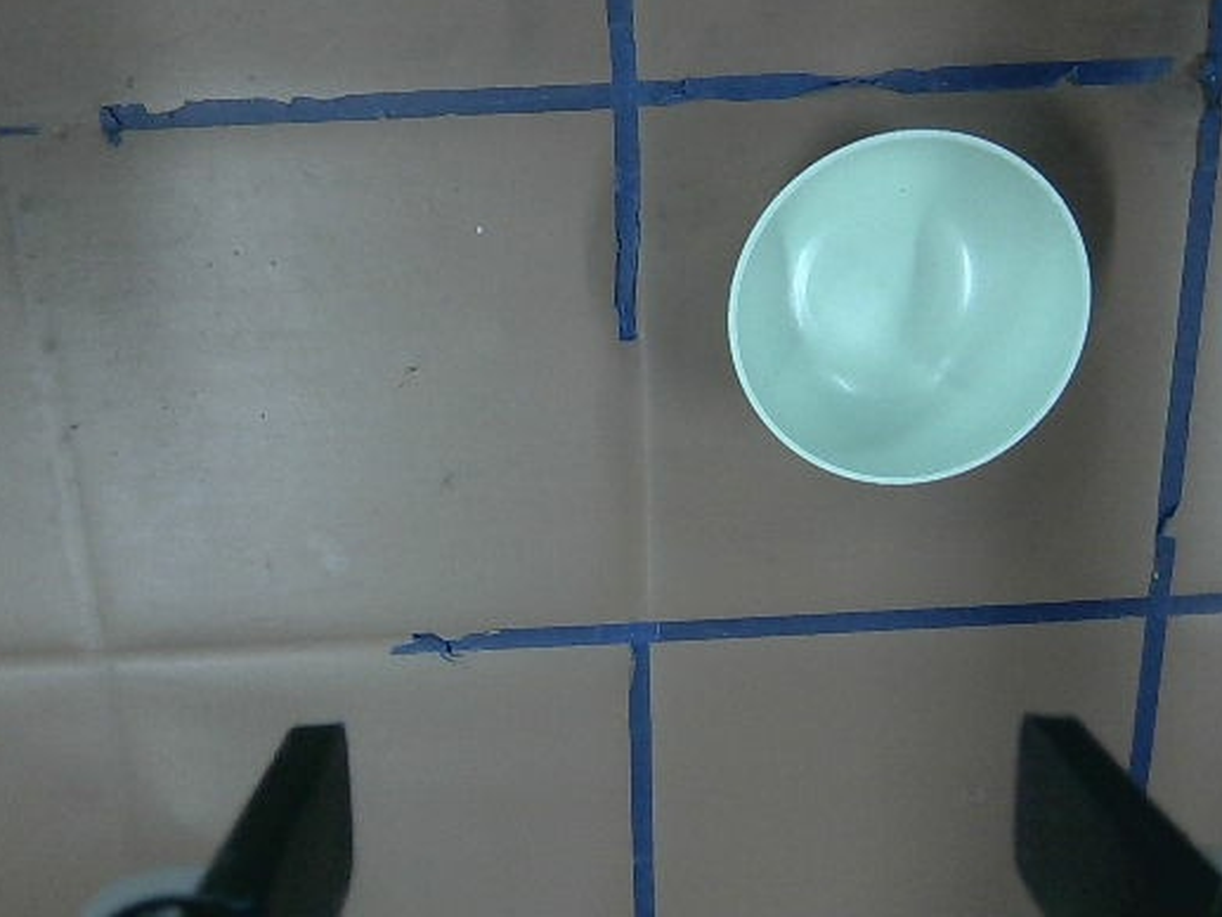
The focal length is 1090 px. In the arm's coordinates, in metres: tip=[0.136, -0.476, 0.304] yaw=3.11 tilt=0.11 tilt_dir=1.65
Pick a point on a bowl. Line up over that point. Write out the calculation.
Bowl: pixel (908, 303)
Spot straight below the gripper: (617, 340)
Offset right in the image ~ 0.122 m
Offset up in the image ~ 0.014 m
Image right, in the arm's axes = (cos(yaw), sin(yaw)) = (cos(3.11), sin(3.11)) = (-1.000, 0.032)
Image up, in the arm's axes = (-sin(yaw), cos(yaw)) = (-0.032, -1.000)
Move = offset right * image right + offset up * image up = 0.122 * (-1.000, 0.032) + 0.014 * (-0.032, -1.000) = (-0.122, -0.010) m
Goal = tip + move = (0.136, -0.476) + (-0.122, -0.010) = (0.014, -0.486) m
Distance to move = sqrt((-0.122)**2 + (-0.010)**2) = 0.122 m
Lined up already (within 0.02 m)? 0.122 >= 0.02, so no
